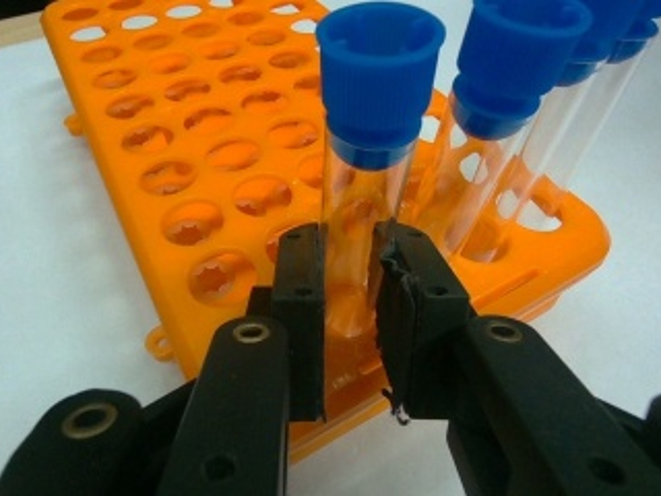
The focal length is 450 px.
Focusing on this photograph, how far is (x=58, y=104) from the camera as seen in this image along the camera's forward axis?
244 mm

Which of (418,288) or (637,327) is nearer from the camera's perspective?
(418,288)

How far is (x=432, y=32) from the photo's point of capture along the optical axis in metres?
0.048

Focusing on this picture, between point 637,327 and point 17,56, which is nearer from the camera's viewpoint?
point 637,327

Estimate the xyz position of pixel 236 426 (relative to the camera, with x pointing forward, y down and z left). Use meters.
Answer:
(0.054, 0.022, 0.011)

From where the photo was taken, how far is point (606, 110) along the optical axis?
0.113 m

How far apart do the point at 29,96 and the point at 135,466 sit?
0.270 metres

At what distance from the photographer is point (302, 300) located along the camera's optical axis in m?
0.075

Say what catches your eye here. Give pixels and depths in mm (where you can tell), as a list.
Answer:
- orange rack (199, 156): 146 mm
- clear tube (366, 191)

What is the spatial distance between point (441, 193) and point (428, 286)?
0.064 feet

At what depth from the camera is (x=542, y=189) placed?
138 mm

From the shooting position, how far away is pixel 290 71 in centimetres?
18.1

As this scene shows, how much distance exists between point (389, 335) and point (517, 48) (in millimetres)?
50

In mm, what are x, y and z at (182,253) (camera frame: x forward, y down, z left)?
(120, 1, 40)

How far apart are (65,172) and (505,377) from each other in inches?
8.63

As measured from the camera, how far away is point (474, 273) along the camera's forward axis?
11.9cm

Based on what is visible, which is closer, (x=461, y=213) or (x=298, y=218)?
(x=461, y=213)

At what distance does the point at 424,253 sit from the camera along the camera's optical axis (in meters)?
0.084
